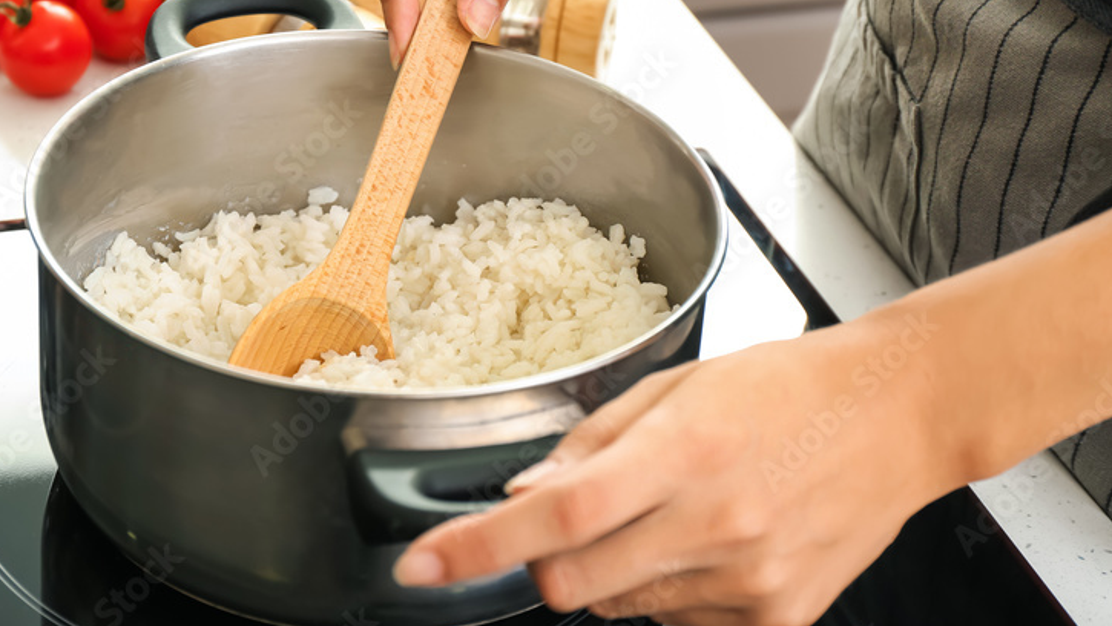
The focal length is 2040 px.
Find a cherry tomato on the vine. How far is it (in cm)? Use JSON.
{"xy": [45, 49], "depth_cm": 87.1}
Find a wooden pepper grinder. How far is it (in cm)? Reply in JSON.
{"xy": [523, 22], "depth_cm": 87.1}
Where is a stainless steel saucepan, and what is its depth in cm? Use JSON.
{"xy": [284, 441], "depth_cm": 57.8}
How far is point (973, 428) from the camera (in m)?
0.569
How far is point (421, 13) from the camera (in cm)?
70.6
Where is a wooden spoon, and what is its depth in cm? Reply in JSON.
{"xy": [385, 184], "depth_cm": 68.4}
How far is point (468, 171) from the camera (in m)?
0.771
